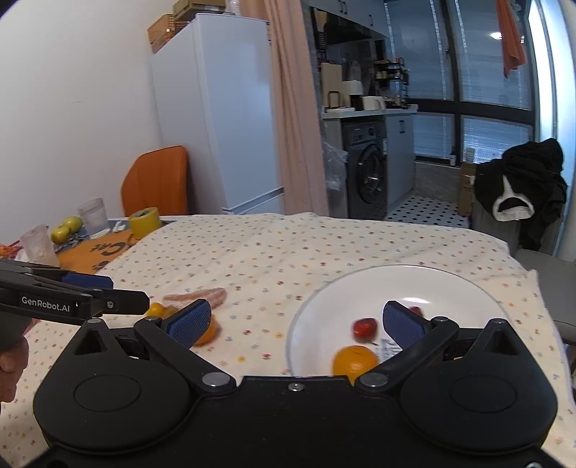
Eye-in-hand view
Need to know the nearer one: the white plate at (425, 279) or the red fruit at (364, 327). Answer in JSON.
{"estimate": "red fruit"}
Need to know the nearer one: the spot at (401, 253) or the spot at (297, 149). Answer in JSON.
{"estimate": "spot at (401, 253)"}
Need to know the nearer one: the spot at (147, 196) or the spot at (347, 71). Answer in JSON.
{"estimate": "spot at (147, 196)"}
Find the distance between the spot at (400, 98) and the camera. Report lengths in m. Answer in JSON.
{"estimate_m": 2.23}
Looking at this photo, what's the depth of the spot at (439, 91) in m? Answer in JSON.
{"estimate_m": 2.06}
